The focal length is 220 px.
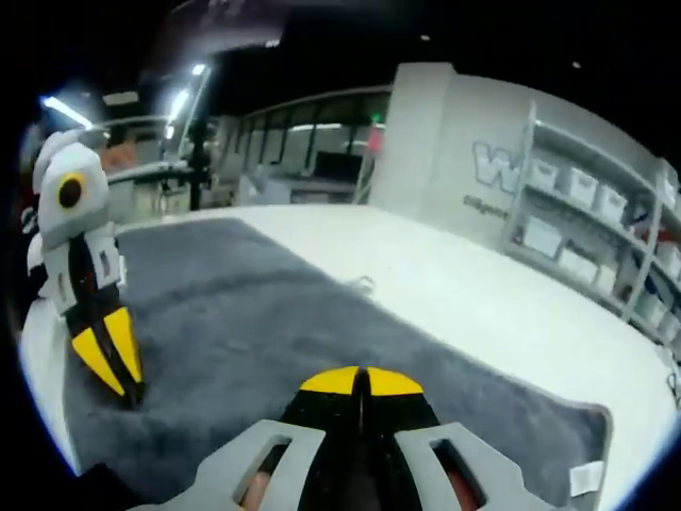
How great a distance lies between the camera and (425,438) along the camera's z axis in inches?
2.24

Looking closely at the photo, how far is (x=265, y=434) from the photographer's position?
0.054m
